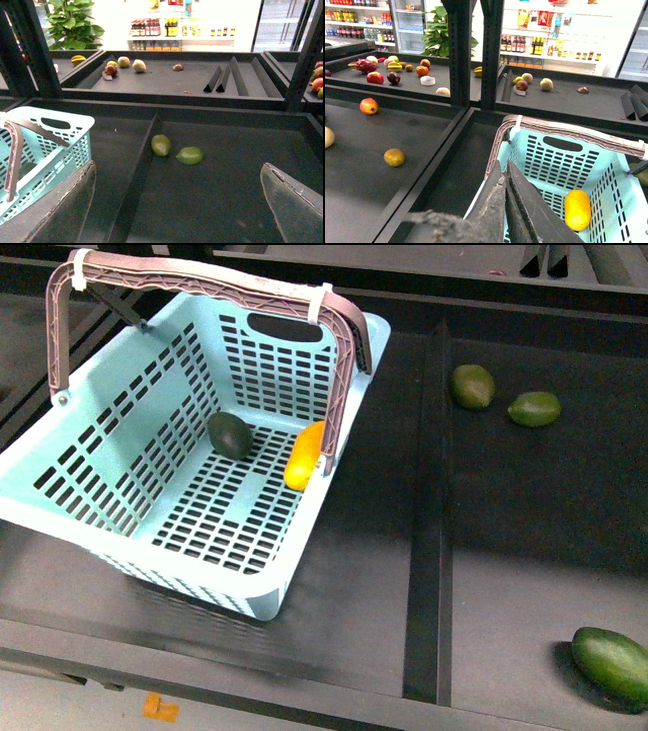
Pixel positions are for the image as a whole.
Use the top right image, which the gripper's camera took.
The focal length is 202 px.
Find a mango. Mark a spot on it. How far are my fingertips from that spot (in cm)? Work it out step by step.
Where the fingertips would meet: at (503, 166), depth ≈ 10.2 cm
Mango: at (576, 208), depth ≈ 50.9 cm
Ahead = object depth − fingertip depth = 50.9 − 10.2 = 40.7 cm
Right of the fingertips ≈ 22.2 cm
Down from the fingertips ≈ 19.3 cm
Straight-line distance = √(ahead² + right² + down²) = √(40.7² + 22.2² + 19.3²) = 50.2 cm
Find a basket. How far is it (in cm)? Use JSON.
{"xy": [607, 167], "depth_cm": 51.4}
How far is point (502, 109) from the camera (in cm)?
97.7
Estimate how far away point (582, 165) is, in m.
0.563
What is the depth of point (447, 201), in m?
0.561
